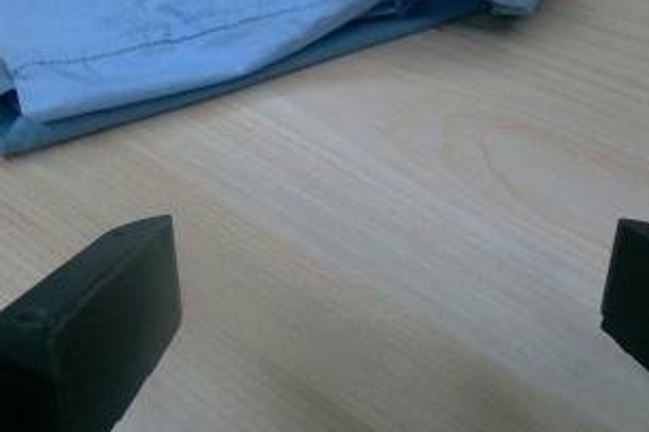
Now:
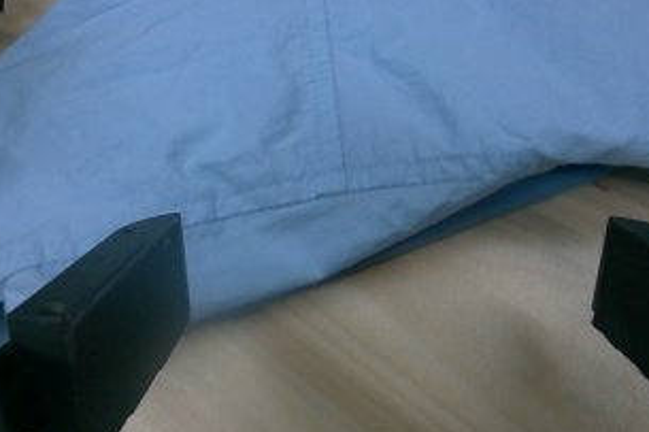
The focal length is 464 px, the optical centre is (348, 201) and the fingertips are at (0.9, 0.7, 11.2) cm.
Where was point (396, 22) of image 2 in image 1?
out of view
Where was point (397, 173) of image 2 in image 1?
[293, 2]
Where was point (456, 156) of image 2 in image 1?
out of view
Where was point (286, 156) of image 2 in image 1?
out of view
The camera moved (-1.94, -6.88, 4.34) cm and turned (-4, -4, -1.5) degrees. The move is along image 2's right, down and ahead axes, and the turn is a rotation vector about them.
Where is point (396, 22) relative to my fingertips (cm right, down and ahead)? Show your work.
In image 1: out of view, so can't triangulate
Depth ≈ 13.7 cm
Right of the camera = (x - centre x) · depth / focal length = (396 - 348) · 13.7 / 464 = 1.4 cm
Down from the camera = (y - centre y) · depth / focal length = (22 - 201) · 13.7 / 464 = -5.3 cm
Offset = (right, down, depth) - fingertips = (1.4, -5.3, 13.7) - (0.9, 0.7, 11.2) = (0.5, -6.0, 2.5) cm
Between the fingers? no
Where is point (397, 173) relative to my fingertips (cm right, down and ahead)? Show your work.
In image 1: (293, 2)
Lens distortion: small
Corrected for the turn = (293, 2) rotated by (4, 4, 1.5) degrees = (330, -37)
Shift in y = -37 - 173 = -210 px
Pixels from centre = -37 - 201 = -238 px
Depth = (focal length · move down - pixels from centre · move ahead) / shift = (464 · (-6.88) - (-238) · 4.34) / (-210) = (-3192.32 - (-1032.92)) / (-210) = -2159.4 / (-210) = 10.3 cm
Right of the camera = (x - centre x) · depth / focal length = (397 - 348) · 10.3 / 464 = 1.1 cm
Down from the camera = (y - centre y) · depth / focal length = (173 - 201) · 10.3 / 464 = -0.6 cm
Offset = (right, down, depth) - fingertips = (1.1, -0.6, 10.3) - (0.9, 0.7, 11.2) = (0.2, -1.3, -0.9) cm
Between the fingers? maybe
